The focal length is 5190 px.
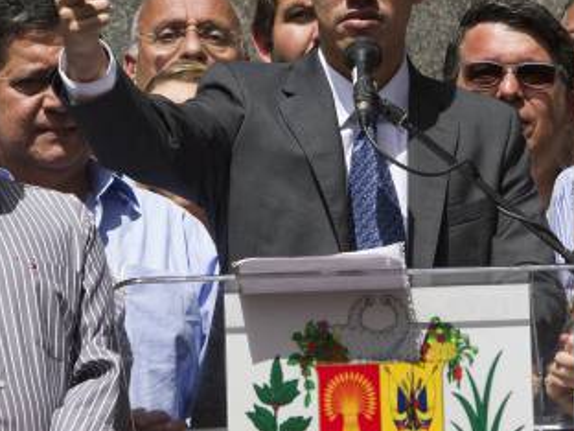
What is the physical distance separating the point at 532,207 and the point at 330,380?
75.6 inches

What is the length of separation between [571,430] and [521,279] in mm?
343

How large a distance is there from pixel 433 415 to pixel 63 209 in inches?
73.7

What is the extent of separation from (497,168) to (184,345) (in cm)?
172

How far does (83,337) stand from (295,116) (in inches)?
34.9

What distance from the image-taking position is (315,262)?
10634mm

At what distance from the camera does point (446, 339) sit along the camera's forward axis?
35.2 feet

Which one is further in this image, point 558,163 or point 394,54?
point 558,163

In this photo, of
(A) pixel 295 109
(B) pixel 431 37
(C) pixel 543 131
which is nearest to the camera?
(A) pixel 295 109

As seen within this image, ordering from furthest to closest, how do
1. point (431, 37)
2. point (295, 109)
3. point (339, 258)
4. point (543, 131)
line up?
point (431, 37) > point (543, 131) > point (295, 109) > point (339, 258)

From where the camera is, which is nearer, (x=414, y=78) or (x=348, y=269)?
(x=348, y=269)

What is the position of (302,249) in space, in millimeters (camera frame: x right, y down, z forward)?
(37, 80, 12213)

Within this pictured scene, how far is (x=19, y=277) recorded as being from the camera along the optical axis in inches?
470

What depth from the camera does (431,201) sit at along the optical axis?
12254mm

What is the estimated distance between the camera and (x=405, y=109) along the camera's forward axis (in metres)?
12.8

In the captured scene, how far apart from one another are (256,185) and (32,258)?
637 millimetres

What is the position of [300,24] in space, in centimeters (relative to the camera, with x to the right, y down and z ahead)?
(4, -60, 1636)

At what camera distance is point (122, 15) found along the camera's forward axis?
18.5 metres

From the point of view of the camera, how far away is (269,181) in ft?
40.6

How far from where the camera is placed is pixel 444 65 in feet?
56.8

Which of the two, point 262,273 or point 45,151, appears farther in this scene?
point 45,151

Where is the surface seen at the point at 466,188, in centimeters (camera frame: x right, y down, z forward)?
(43, -6, 1235)

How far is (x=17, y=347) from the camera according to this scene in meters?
11.8
